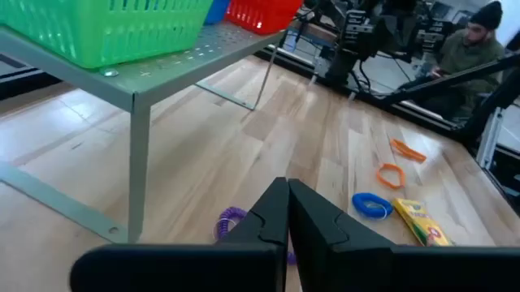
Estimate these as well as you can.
Prompt: What is the forward (approach-axis) distance from the jaw tips to the purple coil seen at (233, 213)?
[A] 0.125 meters [B] 0.038 meters [C] 0.021 meters [D] 0.069 meters
Response: A

Prompt: What is the forward (approach-axis) distance from the jaw tips to the green basket seen at (103, 32)?
[A] 0.079 meters [B] 0.053 meters [C] 0.117 meters [D] 0.035 meters
Response: D

Prompt: How far across, left or right, is the purple coil seen at (233, 213) from the jaws?
[A] 0.038 meters to the left [B] 0.038 meters to the right
Response: A

Prompt: Compute the lateral displacement of the green basket seen at (103, 32) from the center of the fingertips.
[A] 0.084 meters to the right [B] 0.084 meters to the left
Response: B

